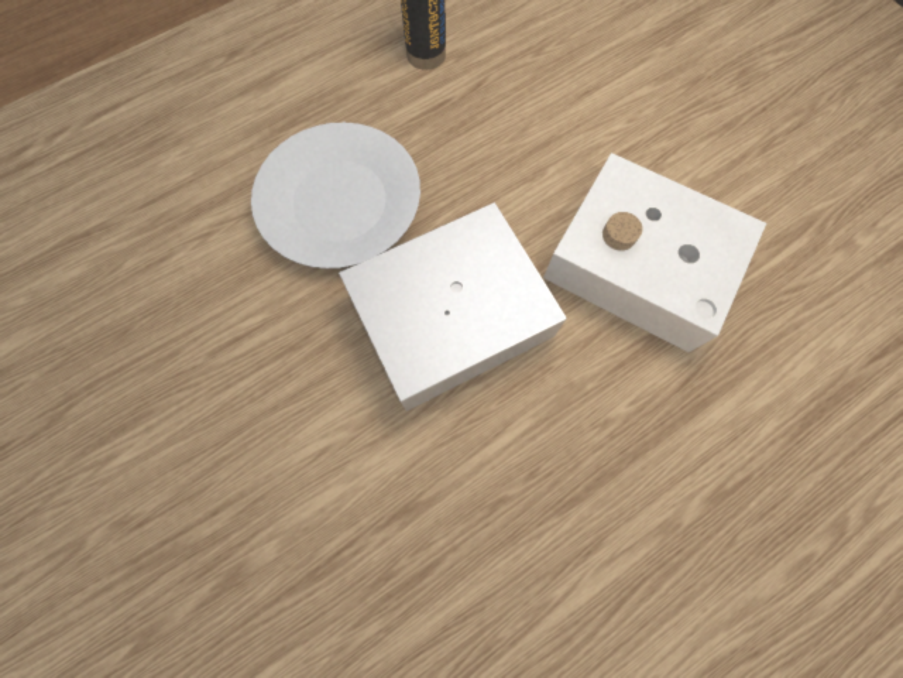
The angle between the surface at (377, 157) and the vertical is 66 deg.
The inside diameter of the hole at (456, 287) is 1.2 centimetres.
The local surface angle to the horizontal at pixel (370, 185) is 0 deg.
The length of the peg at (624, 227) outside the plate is 1.4 centimetres.
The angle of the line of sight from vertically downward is 17 deg.
